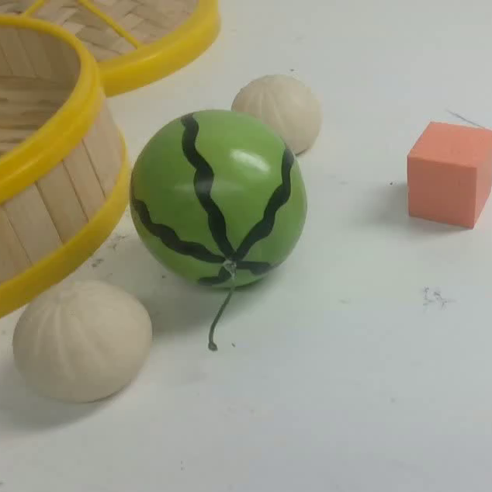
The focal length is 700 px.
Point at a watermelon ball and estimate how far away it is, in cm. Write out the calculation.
Pixel: (216, 199)
Edge pixels: (170, 123), (265, 274)
Size in pixels = √((265 − 170)² + (274 − 123)²) = 178 px
Actual size ≈ 7.2 cm
Depth = focal length × actual size / size in pixels = 700 × 7.2 / 178 = 28.3 cm
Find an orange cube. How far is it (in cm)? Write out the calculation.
Pixel: (451, 156)
Edge pixels: (442, 222), (456, 125)
Size in pixels = √((456 − 442)² + (222 − 125)²) = 98 px
Actual size ≈ 4.7 cm
Depth = focal length × actual size / size in pixels = 700 × 4.7 / 98 = 33.6 cm
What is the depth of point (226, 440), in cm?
25.8
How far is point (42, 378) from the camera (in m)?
0.264
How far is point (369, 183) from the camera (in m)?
0.373
